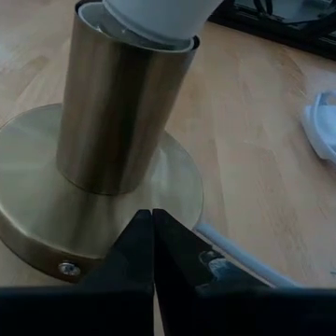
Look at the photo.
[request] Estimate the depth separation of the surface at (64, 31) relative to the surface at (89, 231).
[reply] About 153 mm.
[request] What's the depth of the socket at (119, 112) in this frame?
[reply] About 98 mm.
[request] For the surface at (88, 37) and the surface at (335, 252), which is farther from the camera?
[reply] The surface at (335, 252).
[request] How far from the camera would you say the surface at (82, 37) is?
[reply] About 85 mm.
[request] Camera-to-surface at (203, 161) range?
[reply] About 191 mm.
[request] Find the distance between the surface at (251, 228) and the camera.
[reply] About 163 mm.
